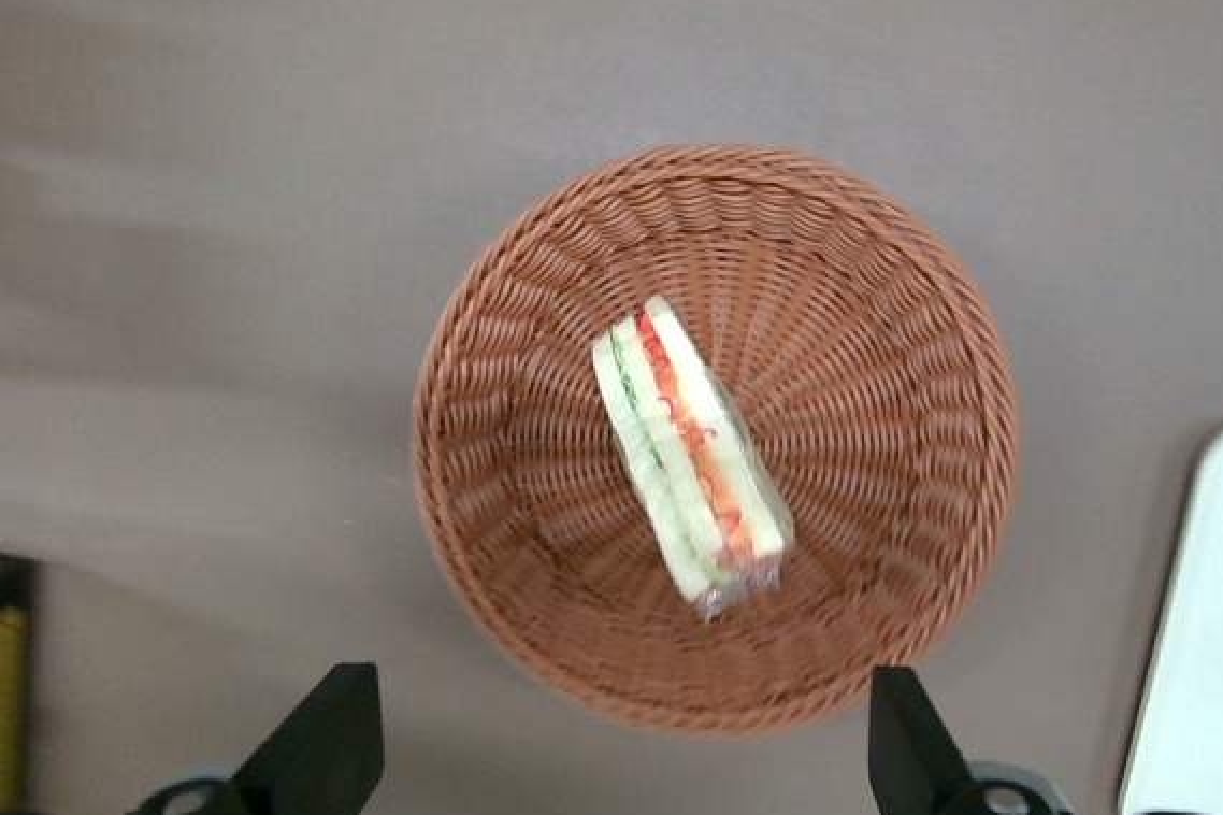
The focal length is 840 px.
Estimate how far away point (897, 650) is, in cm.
41.7
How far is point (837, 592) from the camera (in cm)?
45.7
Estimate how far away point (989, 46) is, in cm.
42.7
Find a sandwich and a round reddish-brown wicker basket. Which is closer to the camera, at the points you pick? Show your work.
Sandwich: at (688, 456), depth ≈ 35.9 cm
Round reddish-brown wicker basket: at (495, 465), depth ≈ 44.1 cm
Comparison: 35.9 < 44.1
Answer: sandwich
